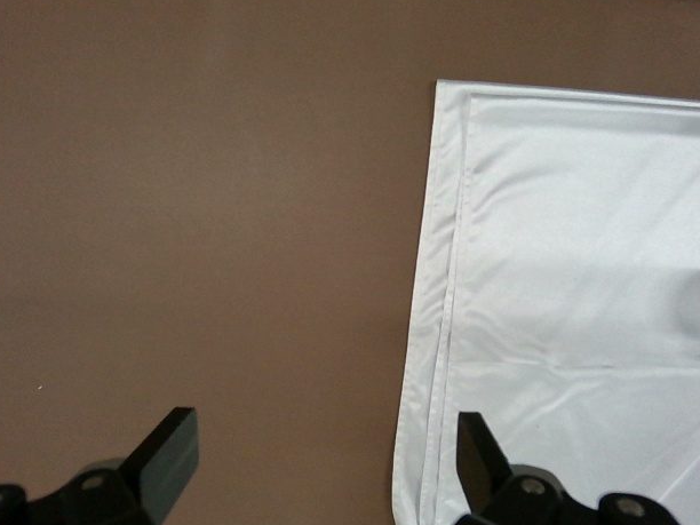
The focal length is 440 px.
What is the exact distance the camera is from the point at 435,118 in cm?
57.4

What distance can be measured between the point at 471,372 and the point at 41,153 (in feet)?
2.137

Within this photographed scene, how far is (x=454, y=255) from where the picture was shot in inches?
23.21

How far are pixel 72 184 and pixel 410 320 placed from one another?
491mm

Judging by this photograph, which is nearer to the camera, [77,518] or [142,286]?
[77,518]

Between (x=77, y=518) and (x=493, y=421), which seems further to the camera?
(x=493, y=421)

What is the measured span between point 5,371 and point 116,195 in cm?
30.0

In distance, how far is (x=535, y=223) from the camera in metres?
0.583

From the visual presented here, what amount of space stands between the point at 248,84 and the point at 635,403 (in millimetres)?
679

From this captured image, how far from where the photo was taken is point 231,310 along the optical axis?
60.7 centimetres

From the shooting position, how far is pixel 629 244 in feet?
1.909

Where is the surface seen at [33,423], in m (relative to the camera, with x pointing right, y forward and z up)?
(-0.451, 0.632, -0.230)

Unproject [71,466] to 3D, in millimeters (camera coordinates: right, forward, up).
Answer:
(-401, 637, -293)

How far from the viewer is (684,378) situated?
0.597 meters

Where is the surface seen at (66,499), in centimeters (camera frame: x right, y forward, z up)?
(-6.4, 10.0, -5.3)

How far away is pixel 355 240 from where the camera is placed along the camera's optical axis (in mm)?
594

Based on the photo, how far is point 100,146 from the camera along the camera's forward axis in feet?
1.942

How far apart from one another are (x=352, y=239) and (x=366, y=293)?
0.075 meters

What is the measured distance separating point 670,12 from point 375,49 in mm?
375

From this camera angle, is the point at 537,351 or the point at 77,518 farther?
the point at 537,351

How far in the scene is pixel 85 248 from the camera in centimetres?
60.6
